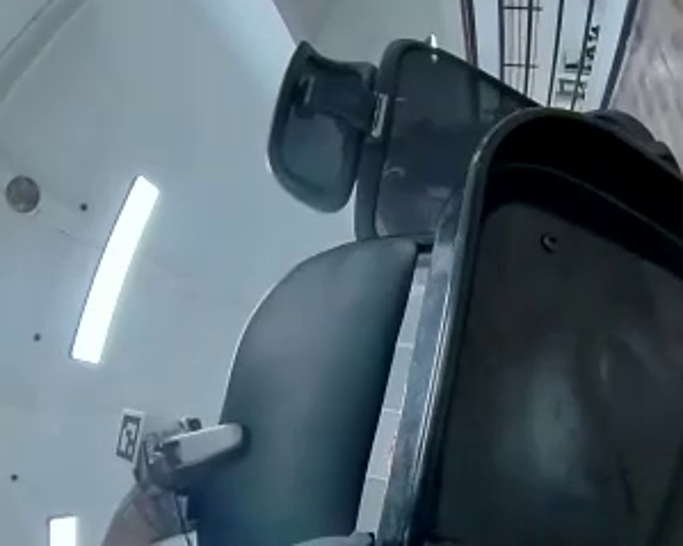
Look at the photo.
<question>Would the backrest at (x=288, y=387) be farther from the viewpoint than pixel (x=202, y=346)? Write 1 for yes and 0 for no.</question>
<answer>0</answer>
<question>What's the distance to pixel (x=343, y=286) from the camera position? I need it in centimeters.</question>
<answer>30.4 cm</answer>
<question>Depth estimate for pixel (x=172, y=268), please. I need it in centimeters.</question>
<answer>338.5 cm</answer>
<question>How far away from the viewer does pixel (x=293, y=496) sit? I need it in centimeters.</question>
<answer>25.5 cm</answer>
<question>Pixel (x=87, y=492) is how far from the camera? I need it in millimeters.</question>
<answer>2324 mm</answer>
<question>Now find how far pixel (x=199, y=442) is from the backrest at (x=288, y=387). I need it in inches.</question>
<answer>4.9 in</answer>
